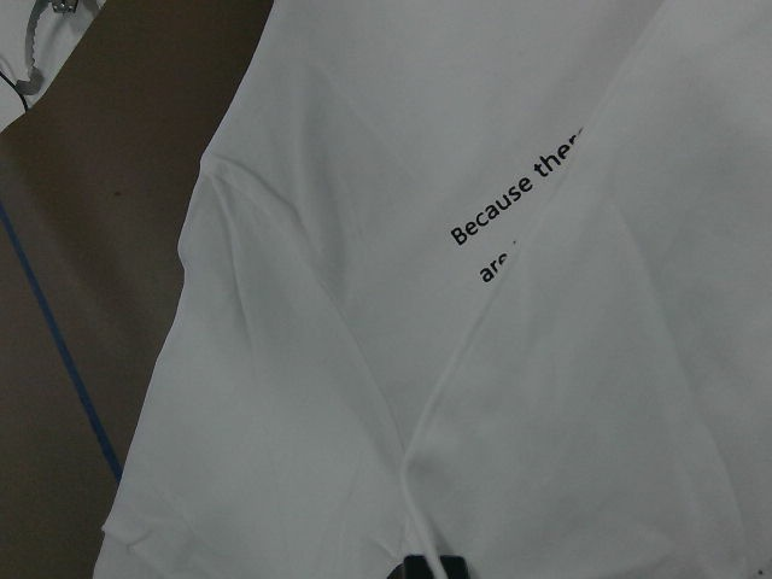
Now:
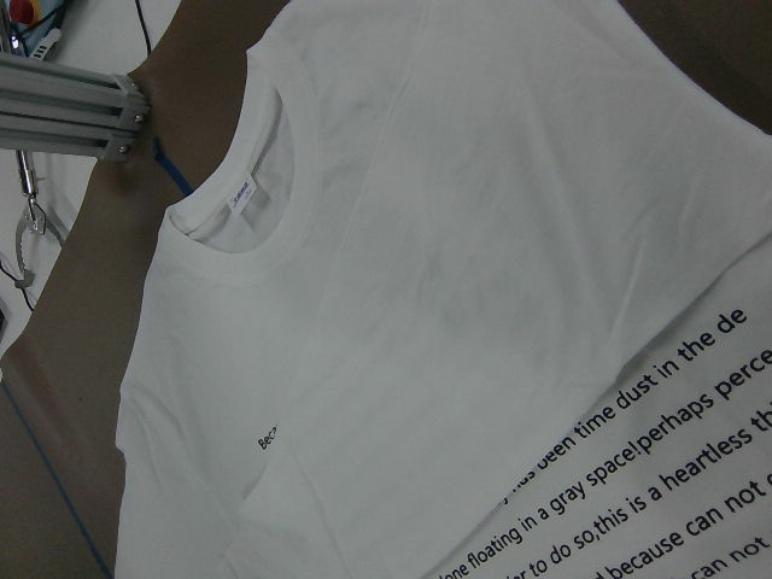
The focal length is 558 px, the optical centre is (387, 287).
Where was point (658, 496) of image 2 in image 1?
out of view
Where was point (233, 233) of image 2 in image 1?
out of view
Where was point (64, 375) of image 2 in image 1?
[99, 157]
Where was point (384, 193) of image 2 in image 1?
out of view
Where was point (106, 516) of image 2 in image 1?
[132, 367]
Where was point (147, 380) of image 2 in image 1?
[251, 147]
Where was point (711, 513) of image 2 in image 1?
out of view
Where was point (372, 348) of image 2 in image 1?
[750, 36]
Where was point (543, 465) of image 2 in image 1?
out of view
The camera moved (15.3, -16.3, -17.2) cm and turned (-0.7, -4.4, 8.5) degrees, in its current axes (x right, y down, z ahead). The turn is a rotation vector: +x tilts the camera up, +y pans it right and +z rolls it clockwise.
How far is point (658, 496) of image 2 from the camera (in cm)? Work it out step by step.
In image 1: out of view, so can't triangulate
Depth by eye ≈ 29.3 cm
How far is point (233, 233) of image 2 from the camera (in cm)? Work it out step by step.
In image 1: out of view, so can't triangulate
Depth by eye ≈ 43.7 cm
